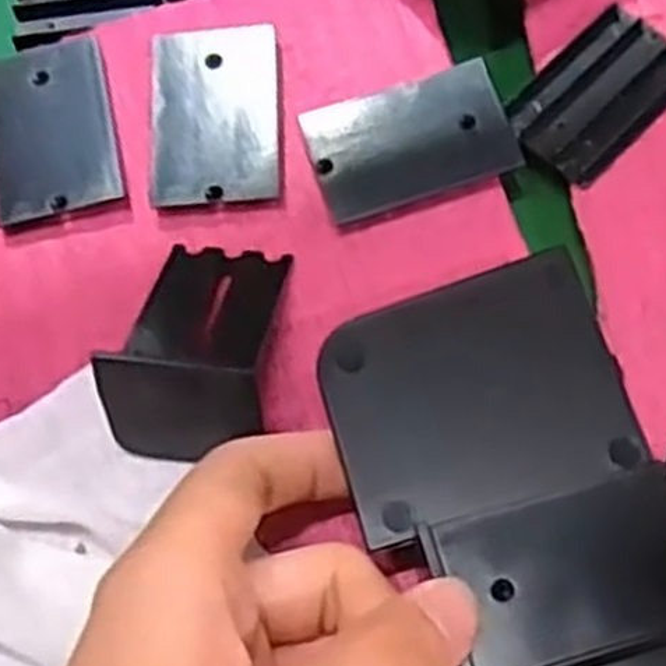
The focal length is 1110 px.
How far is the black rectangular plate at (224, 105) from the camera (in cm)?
31.2
